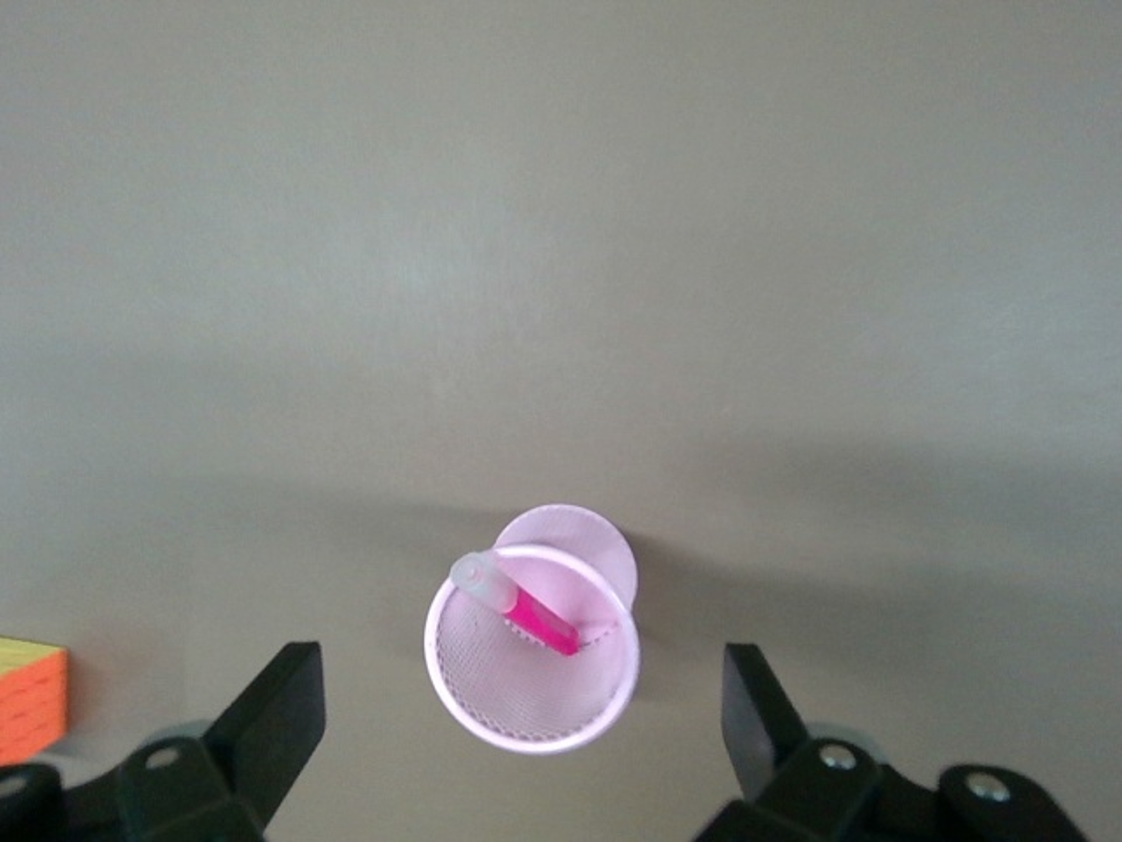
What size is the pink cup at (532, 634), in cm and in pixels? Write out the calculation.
True size ≈ 11.3 cm
Opposite edges: (532, 511), (532, 753)
Size in pixels = 753 − 511 = 242 px
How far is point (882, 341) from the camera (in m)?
0.338
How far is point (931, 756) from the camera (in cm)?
35.1
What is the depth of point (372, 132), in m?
0.366
